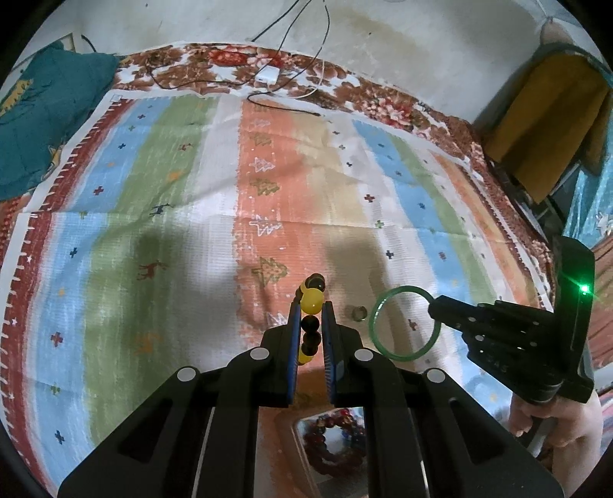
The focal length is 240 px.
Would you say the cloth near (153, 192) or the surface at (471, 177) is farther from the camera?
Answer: surface at (471, 177)
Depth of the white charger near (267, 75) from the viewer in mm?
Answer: 586
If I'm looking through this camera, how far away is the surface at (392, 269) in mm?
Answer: 344
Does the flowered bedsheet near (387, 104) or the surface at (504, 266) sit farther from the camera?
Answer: flowered bedsheet near (387, 104)
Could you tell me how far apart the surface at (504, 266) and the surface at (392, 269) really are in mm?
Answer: 464
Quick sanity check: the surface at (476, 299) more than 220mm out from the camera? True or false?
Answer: True
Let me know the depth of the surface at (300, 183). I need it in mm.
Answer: 374
